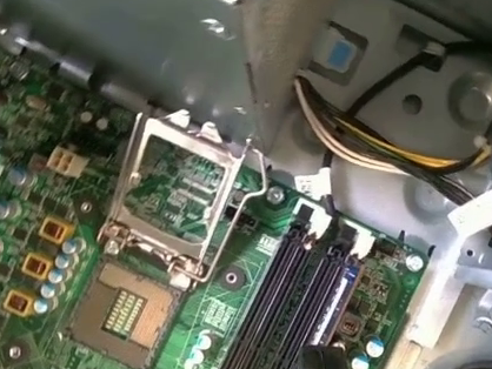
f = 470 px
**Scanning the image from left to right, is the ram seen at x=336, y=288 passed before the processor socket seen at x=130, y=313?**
No

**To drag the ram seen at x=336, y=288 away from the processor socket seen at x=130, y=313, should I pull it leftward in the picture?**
No

